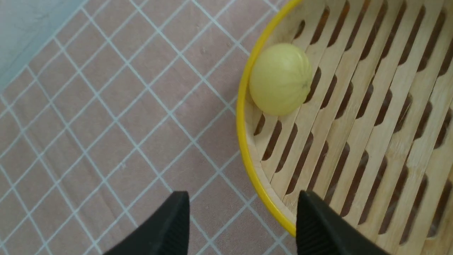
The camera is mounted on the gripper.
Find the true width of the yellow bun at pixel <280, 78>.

About 1.9 inches.

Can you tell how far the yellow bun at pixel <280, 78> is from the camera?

9.0 inches or so.

